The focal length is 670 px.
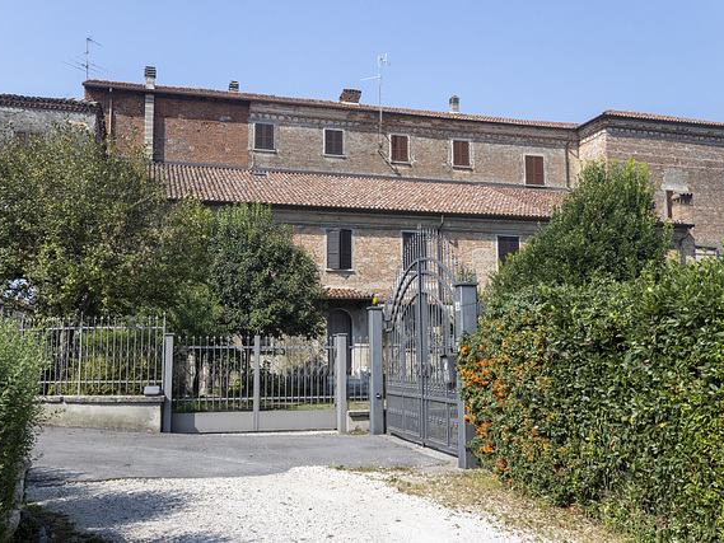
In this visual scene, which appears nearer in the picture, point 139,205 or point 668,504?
point 668,504

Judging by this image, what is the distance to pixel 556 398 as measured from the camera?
6.36 m

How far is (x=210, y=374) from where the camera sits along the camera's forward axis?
14.0 metres

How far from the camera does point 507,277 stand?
798 inches

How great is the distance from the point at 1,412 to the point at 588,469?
4.66 meters

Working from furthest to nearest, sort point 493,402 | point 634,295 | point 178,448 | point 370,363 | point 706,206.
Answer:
point 706,206 → point 370,363 → point 178,448 → point 493,402 → point 634,295

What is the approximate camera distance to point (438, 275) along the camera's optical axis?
10.0 meters

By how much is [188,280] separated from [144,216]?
195 centimetres

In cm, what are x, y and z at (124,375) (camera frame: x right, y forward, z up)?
(-477, 1347, -209)

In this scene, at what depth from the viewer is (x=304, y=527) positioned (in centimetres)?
601

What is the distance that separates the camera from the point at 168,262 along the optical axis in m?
15.3

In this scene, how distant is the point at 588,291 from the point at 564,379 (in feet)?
2.84

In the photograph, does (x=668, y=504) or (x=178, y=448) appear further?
(x=178, y=448)

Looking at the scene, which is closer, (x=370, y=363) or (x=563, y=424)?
(x=563, y=424)

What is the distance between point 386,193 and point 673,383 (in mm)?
23232

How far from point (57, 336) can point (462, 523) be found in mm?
10327

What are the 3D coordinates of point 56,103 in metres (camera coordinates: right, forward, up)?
(-10.61, 23.37, 5.84)

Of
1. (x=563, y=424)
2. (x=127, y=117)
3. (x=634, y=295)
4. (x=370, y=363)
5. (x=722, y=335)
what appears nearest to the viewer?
(x=722, y=335)

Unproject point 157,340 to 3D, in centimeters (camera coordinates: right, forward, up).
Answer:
(-405, 1328, -136)

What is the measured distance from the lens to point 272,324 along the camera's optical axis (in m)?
19.3

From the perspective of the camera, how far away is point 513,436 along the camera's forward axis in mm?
7152

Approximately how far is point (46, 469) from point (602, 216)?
55.0ft

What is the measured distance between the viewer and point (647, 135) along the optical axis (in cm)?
3158
